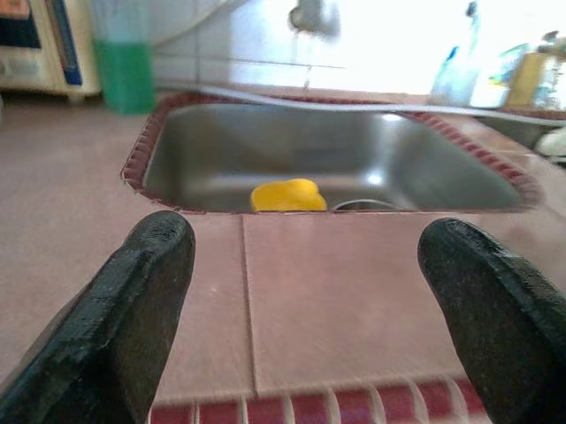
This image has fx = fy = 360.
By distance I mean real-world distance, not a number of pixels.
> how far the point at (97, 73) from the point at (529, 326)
46.2 cm
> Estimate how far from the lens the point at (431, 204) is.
52.9 cm
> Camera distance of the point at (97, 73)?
40.1 cm
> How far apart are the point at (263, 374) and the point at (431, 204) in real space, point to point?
44.0 cm
